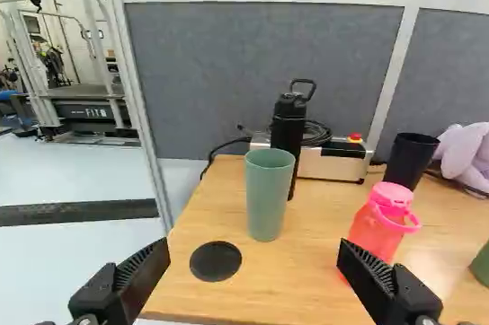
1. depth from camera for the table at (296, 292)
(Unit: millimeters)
around 339 millimeters
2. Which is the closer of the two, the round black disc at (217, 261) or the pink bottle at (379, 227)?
the pink bottle
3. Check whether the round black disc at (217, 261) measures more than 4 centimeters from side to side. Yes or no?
yes
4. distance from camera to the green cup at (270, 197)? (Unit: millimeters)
around 367 millimeters
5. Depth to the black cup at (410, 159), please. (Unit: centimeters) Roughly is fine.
around 49 centimeters
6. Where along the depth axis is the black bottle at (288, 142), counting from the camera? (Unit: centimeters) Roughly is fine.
around 47 centimeters
